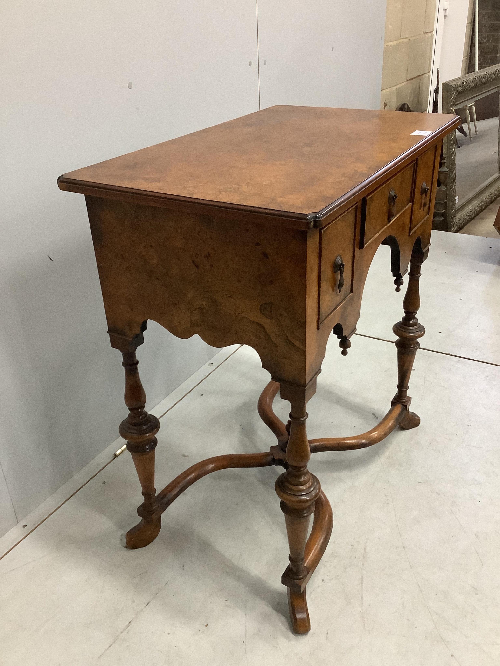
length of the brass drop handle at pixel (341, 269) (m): 0.06
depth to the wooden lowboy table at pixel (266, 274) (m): 1.36
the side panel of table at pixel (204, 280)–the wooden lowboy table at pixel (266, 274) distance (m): 0.12
